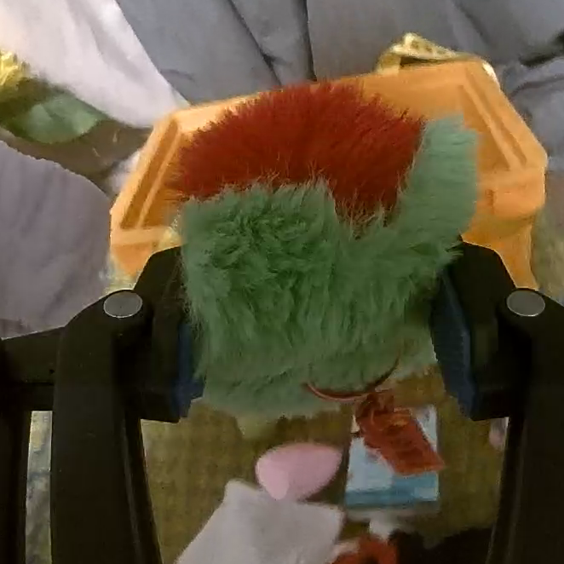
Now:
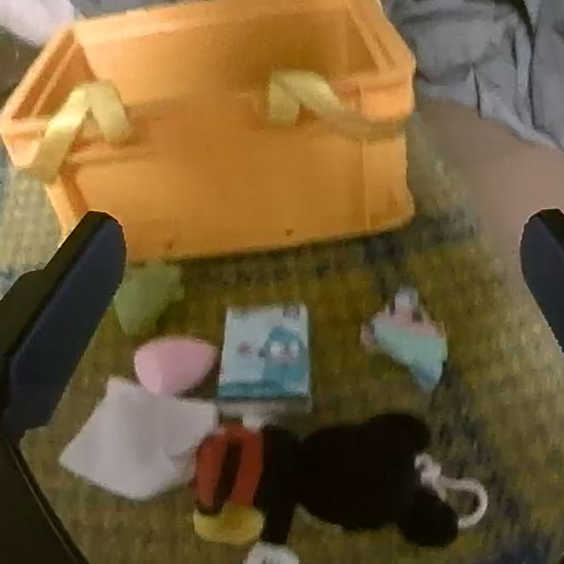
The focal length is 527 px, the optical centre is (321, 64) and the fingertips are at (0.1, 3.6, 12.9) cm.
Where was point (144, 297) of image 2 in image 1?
[263, 403]
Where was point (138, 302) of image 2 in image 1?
[257, 408]
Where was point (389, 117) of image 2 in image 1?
[521, 214]
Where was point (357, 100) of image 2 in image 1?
[490, 201]
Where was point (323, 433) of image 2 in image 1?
[453, 538]
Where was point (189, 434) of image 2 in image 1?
[314, 540]
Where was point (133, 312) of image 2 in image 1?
[252, 417]
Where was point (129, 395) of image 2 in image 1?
[250, 499]
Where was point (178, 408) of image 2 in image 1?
[302, 512]
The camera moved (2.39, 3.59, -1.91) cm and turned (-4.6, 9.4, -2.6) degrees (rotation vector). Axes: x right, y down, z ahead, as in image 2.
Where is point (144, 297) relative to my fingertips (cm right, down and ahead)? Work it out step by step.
Match in image 1: (263, 403)
Lens distortion: too large to triangulate
Estimated depth ≈ 30.3 cm
Right of the camera ≈ -11.5 cm
Down from the camera ≈ 15.1 cm
From the fingertips = (right, down, depth) - fingertips = (-11.5, 15.1, 30.3) - (0.1, 3.6, 12.9) = (-11.6, 11.5, 17.4) cm
Would closing now pinch that exact spot? no
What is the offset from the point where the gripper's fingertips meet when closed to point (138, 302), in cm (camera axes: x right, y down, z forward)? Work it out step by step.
Match in image 1: (257, 408)
Lens distortion: too large to triangulate
Estimated depth ≈ 29.9 cm
Right of the camera ≈ -11.8 cm
Down from the camera ≈ 15.4 cm
From the fingertips = (right, down, depth) - fingertips = (-11.8, 15.4, 29.9) - (0.1, 3.6, 12.9) = (-11.9, 11.8, 17.0) cm
Would closing now pinch that exact spot? no
